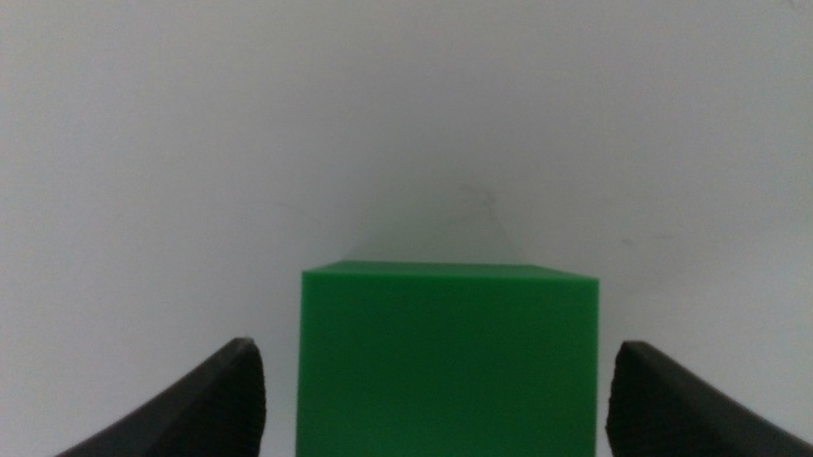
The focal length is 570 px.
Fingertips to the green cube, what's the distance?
Roughly 1.7 cm.
